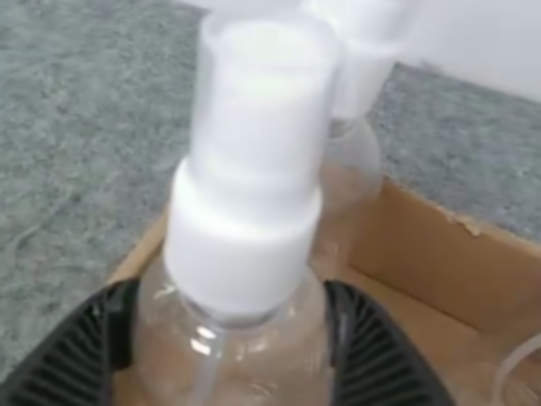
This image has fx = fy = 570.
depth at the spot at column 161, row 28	41.9 cm
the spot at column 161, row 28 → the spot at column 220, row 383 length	34.6 cm
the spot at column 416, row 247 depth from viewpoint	29.9 cm
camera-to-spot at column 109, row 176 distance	32.0 cm
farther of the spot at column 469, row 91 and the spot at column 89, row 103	the spot at column 469, row 91
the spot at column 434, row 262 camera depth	30.0 cm
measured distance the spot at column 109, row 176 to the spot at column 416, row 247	17.3 cm
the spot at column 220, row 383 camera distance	12.6 cm
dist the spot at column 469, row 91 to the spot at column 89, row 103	29.6 cm
